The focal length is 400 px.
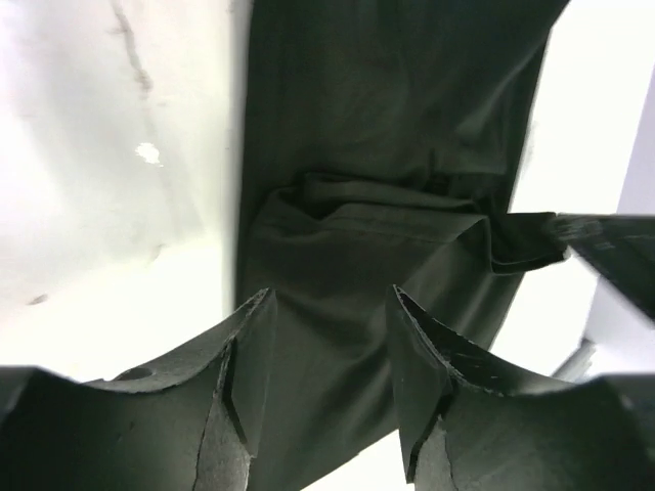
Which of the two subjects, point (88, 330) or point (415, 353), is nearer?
point (415, 353)

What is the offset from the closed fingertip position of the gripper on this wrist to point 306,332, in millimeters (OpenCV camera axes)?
(-12, 26, 59)

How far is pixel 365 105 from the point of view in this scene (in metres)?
0.19

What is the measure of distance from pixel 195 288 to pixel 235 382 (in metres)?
0.09

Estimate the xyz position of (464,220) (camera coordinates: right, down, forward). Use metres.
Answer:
(0.080, -0.016, 0.246)

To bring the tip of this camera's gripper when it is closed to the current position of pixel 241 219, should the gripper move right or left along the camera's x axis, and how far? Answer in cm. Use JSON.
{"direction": "left", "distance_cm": 3.8}

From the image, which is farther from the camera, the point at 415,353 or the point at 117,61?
the point at 117,61

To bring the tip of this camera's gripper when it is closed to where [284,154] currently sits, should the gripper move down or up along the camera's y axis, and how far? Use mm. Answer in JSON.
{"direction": "up", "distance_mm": 58}

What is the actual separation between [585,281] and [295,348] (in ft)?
1.53

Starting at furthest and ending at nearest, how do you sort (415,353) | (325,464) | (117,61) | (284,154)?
1. (325,464)
2. (284,154)
3. (117,61)
4. (415,353)

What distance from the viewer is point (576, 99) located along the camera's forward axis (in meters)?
0.33

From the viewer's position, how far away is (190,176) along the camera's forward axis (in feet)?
0.50

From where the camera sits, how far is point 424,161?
0.733ft

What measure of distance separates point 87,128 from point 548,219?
260mm

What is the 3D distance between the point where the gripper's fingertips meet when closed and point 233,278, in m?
0.05

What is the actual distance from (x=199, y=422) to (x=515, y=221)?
266 mm

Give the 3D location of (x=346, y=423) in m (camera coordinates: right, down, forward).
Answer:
(0.008, 0.109, 0.247)

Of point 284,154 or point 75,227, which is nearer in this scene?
point 75,227

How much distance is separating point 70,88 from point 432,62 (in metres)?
0.16

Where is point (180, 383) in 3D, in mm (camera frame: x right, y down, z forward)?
(-25, 22, 65)

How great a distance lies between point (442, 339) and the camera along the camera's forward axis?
0.10 metres

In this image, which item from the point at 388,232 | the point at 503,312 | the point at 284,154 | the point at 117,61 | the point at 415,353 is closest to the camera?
the point at 415,353

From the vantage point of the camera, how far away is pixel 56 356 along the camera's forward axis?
5.68 inches

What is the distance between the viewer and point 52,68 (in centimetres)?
11.7

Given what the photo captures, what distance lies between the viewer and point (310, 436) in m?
0.24

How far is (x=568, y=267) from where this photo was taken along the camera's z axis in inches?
17.96

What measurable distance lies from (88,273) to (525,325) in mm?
416
